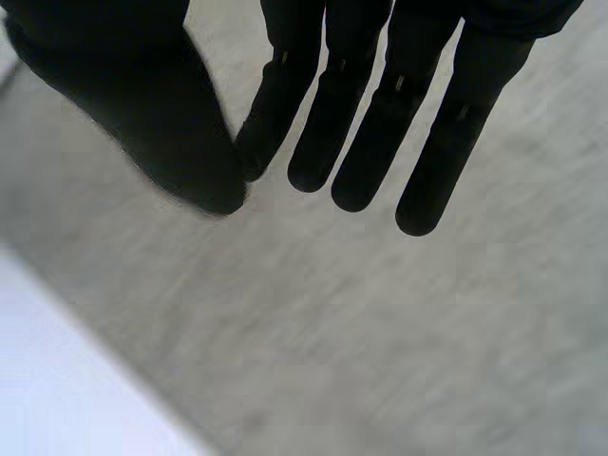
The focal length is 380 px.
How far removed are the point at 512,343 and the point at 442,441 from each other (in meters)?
0.141

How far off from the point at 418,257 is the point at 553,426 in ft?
0.763

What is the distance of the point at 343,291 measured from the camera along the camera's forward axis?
49.7cm

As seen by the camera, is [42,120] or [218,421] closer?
[218,421]

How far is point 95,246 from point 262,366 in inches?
13.45

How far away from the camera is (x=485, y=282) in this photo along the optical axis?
0.457 m

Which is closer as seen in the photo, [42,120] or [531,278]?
[531,278]

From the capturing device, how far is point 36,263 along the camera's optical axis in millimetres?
626

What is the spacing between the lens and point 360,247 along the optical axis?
50.4 centimetres

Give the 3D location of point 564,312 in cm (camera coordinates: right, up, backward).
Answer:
(30.7, -10.1, -43.0)

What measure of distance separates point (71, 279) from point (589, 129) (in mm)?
777

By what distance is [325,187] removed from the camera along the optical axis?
53.3 cm

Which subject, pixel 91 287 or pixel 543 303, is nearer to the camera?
pixel 543 303

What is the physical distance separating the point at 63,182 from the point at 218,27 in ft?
1.259

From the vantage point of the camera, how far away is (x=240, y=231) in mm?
552

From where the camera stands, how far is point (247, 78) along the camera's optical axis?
0.599 meters

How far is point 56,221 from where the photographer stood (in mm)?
640

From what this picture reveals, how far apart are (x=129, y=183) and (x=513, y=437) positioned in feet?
2.100

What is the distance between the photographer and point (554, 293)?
437 mm

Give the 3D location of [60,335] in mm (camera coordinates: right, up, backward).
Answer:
(-332, -154, -513)

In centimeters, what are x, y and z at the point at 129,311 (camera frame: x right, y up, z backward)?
(-26.1, -13.2, -56.9)
